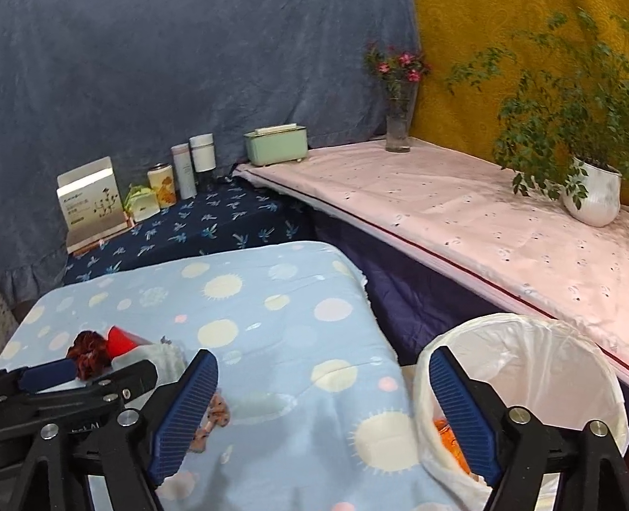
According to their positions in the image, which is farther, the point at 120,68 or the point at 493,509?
the point at 120,68

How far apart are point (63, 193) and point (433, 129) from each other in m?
1.364

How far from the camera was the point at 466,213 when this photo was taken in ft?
1.818

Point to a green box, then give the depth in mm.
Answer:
(276,144), 944 mm

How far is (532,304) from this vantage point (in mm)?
323

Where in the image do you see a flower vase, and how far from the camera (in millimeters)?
[398, 126], 1077 millimeters

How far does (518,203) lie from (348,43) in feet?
2.891

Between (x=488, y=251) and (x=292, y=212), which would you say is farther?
(x=292, y=212)

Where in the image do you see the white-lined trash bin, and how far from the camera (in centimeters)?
[537, 366], 31.4 centimeters

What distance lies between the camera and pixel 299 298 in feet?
1.388

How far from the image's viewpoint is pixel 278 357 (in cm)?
33.0

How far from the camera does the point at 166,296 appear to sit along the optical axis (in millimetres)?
448

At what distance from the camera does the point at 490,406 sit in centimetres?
7.4

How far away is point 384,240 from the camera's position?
20.73 inches

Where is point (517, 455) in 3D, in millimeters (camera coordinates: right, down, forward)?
(51, 49, 53)

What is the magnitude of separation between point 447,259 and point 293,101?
2.957 ft

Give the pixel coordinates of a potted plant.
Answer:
(592, 191)

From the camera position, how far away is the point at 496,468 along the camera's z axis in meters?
0.055

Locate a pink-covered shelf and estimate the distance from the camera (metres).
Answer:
(497,216), 0.541 metres

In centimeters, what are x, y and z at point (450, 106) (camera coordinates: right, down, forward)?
(50.5, -56.8, 98.9)

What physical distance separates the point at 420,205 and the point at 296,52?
2.598 feet
